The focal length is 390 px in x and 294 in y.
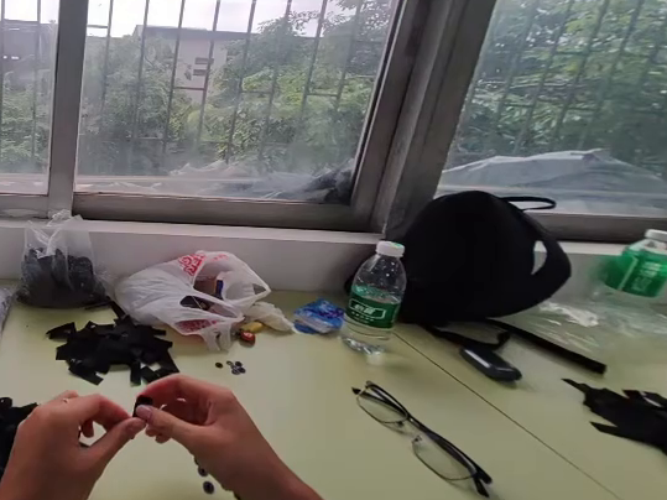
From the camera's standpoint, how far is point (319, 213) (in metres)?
1.035

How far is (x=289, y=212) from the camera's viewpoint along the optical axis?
1010 millimetres

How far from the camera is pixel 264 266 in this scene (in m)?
0.925

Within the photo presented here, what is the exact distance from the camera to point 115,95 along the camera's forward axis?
539.6 centimetres

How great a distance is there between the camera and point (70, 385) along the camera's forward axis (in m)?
0.489

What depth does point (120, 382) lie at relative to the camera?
523mm

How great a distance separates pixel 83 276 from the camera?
0.613 meters

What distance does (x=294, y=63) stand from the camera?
3.158 metres

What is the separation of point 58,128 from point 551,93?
224.6 cm

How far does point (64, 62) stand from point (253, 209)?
604mm

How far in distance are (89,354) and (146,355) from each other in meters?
0.083

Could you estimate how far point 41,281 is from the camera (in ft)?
1.774

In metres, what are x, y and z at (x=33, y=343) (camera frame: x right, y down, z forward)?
(-0.398, 0.211, 0.521)

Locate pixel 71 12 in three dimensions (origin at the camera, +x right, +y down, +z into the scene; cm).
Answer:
(-37.0, -52.0, 47.3)

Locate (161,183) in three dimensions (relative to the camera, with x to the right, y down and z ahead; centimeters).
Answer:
(-39.4, -20.5, 101.0)
